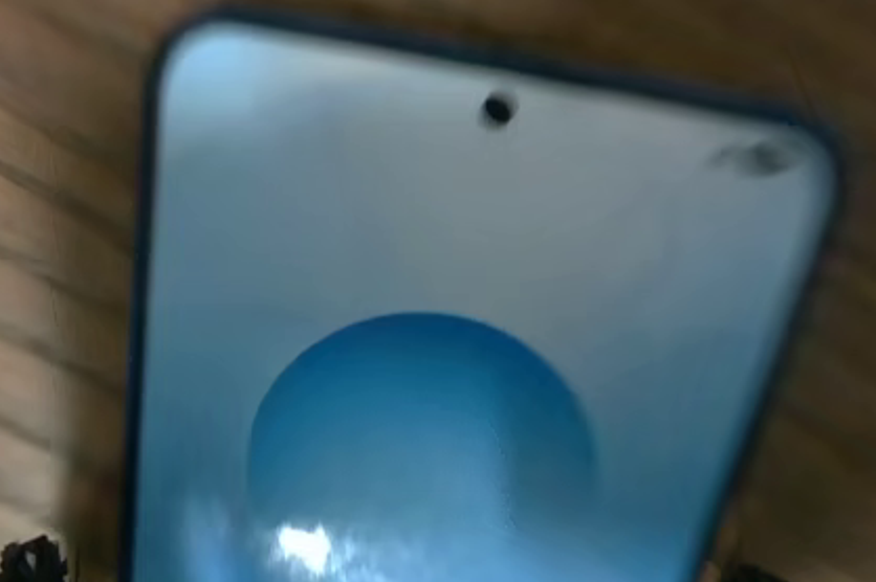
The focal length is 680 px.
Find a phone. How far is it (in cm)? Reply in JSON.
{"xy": [480, 243], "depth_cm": 7.7}
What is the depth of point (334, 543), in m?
0.089
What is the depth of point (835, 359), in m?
0.087
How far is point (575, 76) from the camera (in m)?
0.074
